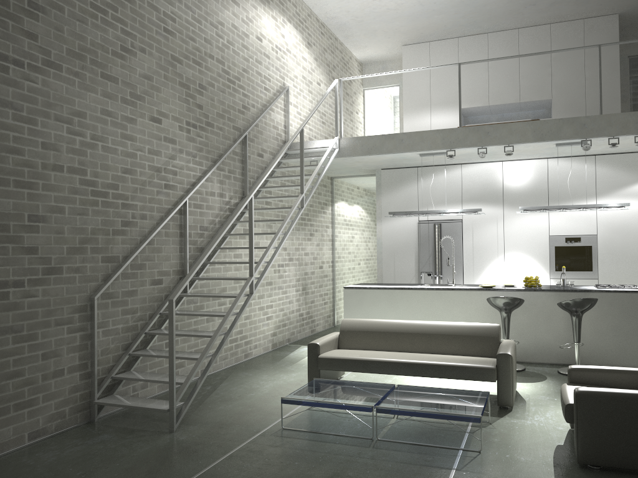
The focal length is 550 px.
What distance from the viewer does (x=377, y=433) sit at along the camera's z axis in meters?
4.42

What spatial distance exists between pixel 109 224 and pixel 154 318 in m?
1.13

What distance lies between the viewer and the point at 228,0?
7.45 metres

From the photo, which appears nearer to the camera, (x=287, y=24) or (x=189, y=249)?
(x=189, y=249)

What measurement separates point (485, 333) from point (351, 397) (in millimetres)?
1922

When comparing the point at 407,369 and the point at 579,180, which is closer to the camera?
the point at 407,369

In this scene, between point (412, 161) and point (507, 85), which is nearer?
point (412, 161)

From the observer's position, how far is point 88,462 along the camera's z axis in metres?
4.03

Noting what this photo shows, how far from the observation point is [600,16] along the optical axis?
10.7 meters

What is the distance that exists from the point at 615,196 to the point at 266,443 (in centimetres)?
701

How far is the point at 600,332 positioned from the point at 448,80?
660 centimetres

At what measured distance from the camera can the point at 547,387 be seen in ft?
19.8

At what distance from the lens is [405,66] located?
39.6ft

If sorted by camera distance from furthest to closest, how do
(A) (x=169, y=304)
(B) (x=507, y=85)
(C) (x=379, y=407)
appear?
(B) (x=507, y=85), (A) (x=169, y=304), (C) (x=379, y=407)

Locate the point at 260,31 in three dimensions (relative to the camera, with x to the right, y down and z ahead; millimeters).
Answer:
(-877, -3128, 8318)

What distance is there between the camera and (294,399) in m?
4.69

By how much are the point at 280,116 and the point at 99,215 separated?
4377 mm

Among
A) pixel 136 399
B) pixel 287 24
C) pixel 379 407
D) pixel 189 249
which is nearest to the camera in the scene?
pixel 379 407

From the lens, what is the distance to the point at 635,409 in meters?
3.67

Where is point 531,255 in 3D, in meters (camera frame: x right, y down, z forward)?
(3.49, 0.27, 9.09)

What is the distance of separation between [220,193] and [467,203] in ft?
14.6

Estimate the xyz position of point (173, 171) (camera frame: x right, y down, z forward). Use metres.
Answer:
(-1.64, -0.76, 6.24)

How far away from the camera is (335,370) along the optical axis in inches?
227
